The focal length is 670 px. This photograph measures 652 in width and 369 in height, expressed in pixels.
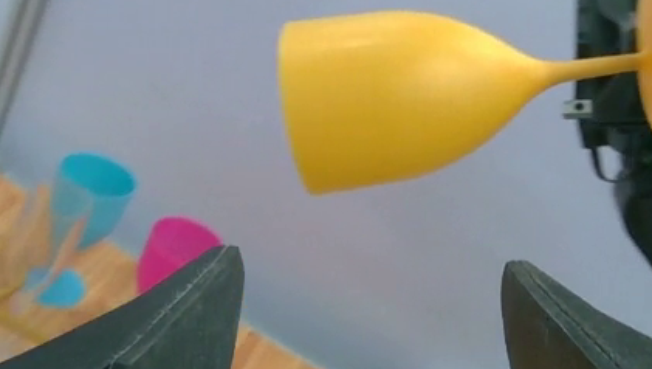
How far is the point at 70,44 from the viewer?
35.87 inches

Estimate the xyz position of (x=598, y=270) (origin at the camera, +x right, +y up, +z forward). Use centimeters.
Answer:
(35.2, -11.1, 84.0)

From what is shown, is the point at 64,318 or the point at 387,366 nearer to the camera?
the point at 64,318

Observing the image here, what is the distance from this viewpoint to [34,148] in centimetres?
98.2

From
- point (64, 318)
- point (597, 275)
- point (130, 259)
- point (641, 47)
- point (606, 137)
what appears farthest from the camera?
point (130, 259)

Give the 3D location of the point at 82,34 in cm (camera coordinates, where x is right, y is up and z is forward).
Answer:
(-32.0, 19.8, 90.3)

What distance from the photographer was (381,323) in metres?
0.94

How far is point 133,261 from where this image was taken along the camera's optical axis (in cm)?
91.6

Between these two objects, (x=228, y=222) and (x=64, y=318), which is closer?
(x=64, y=318)

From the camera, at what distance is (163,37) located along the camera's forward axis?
2.877 ft

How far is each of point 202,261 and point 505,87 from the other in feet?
0.61

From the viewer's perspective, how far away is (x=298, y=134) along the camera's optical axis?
28.2 cm

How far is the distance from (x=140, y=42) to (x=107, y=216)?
26.5 cm

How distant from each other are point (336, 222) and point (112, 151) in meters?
0.33

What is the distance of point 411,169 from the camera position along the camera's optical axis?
11.46 inches

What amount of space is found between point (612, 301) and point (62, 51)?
80.2 centimetres

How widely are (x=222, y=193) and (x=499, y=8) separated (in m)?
0.44

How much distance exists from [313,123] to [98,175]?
1.808ft

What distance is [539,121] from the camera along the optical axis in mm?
794

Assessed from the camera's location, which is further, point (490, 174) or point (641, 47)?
point (490, 174)

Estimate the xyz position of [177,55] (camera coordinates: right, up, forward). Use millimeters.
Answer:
(-191, 168, 880)

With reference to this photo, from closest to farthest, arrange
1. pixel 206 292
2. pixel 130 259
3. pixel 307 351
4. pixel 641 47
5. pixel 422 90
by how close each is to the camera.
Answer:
pixel 206 292 < pixel 422 90 < pixel 641 47 < pixel 130 259 < pixel 307 351

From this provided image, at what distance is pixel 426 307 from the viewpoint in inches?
36.26
